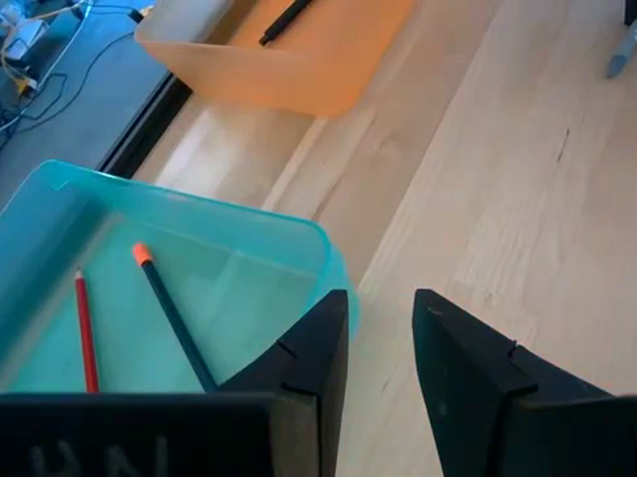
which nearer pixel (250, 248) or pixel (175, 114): pixel (250, 248)
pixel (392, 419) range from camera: 20.3 cm
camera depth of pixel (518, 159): 24.0 cm
